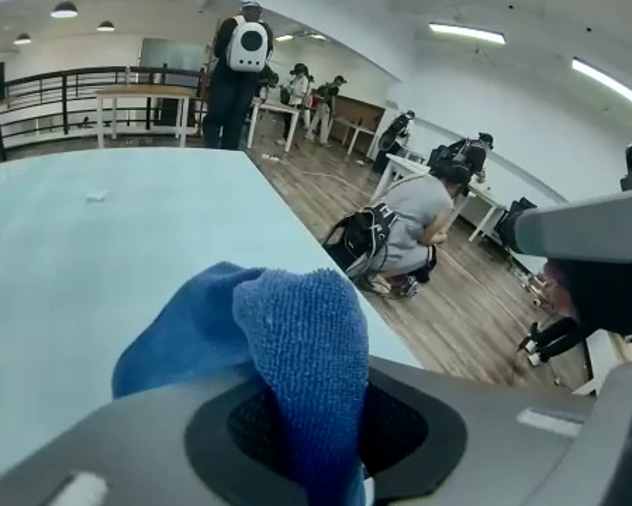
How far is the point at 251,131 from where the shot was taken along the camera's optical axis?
2.924 m

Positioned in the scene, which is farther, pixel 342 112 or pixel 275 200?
pixel 342 112

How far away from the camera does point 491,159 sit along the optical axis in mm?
3101

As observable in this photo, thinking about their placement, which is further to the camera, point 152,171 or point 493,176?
point 493,176

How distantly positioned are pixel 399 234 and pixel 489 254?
2857mm

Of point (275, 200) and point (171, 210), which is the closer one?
point (171, 210)

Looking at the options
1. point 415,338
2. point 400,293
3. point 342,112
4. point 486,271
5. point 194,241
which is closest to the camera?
point 194,241

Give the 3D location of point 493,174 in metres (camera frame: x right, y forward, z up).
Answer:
(3.348, 3.153, 1.492)

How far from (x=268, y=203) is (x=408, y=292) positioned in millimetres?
1339

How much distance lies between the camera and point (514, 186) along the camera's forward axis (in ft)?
9.504

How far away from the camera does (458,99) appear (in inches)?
125.88

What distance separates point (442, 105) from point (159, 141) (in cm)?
515.4

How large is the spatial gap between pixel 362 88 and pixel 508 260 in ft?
17.524

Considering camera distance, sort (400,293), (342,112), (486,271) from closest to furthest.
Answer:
(400,293), (486,271), (342,112)

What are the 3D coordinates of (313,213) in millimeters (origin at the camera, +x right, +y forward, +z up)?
(-28, 2022, 381)

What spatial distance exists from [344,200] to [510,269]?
114.69 inches

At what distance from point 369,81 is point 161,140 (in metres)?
5.027

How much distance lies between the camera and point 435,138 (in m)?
3.872

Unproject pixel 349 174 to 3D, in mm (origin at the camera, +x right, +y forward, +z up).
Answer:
(592, 3583, 1397)

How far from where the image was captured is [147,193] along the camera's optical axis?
0.954 feet

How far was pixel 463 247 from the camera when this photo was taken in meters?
2.642

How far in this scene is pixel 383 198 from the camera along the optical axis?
122.9cm

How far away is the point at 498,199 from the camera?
10.419 ft
